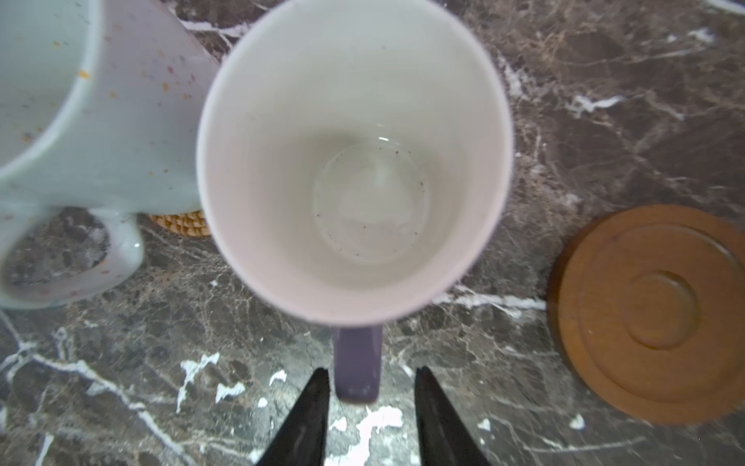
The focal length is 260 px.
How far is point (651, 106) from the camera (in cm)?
15.4
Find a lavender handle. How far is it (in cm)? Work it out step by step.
Pixel: (357, 363)
Endpoints: (333, 365), (381, 364)
Apparent size = √((381 − 333)² + (365 − 364)²) = 48 px
Actual size ≈ 1.5 cm
Depth = focal length × actual size ÷ apparent size = 260 × 1.5 ÷ 48 = 8.1 cm
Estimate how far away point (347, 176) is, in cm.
15.5
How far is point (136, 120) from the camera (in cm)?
8.6
